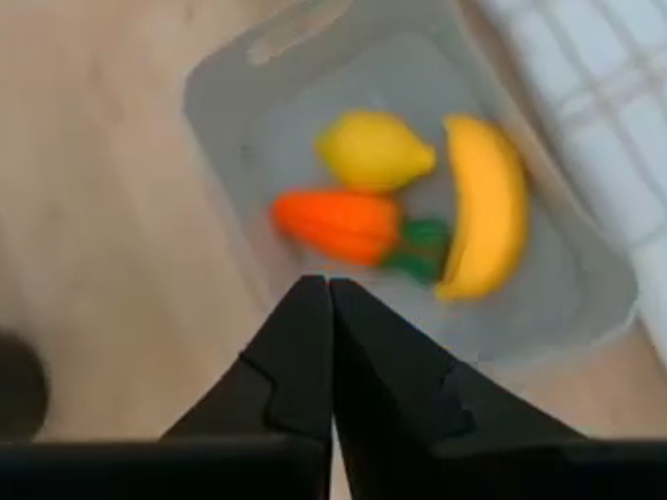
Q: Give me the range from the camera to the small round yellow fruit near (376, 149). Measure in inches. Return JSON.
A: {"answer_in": 12.8}
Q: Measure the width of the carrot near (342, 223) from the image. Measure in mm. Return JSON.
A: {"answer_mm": 35}
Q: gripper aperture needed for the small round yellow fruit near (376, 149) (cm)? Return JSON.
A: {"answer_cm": 4.5}
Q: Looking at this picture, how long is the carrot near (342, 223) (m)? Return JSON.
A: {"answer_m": 0.068}
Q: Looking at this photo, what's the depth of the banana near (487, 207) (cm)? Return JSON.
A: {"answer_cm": 31.0}
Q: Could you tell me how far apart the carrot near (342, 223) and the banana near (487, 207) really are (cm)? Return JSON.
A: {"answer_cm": 7.0}
